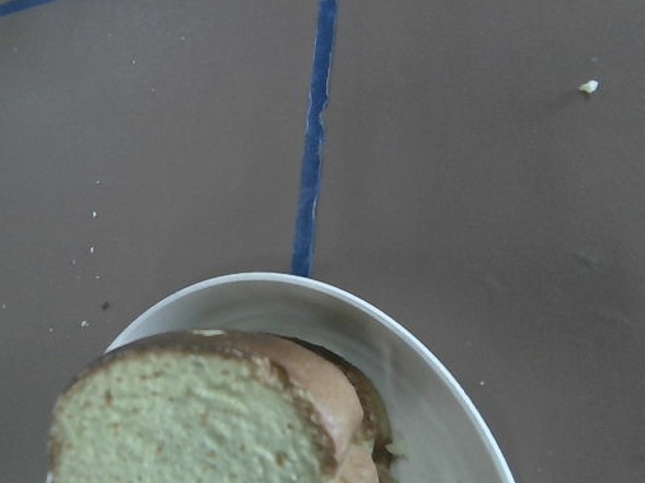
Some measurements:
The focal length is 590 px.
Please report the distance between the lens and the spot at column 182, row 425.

7.1 inches

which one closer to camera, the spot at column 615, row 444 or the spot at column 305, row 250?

the spot at column 615, row 444

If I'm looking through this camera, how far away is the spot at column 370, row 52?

10.0 inches

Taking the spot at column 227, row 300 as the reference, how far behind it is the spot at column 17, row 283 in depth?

3.8 inches

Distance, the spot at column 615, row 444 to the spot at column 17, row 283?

12.0 inches

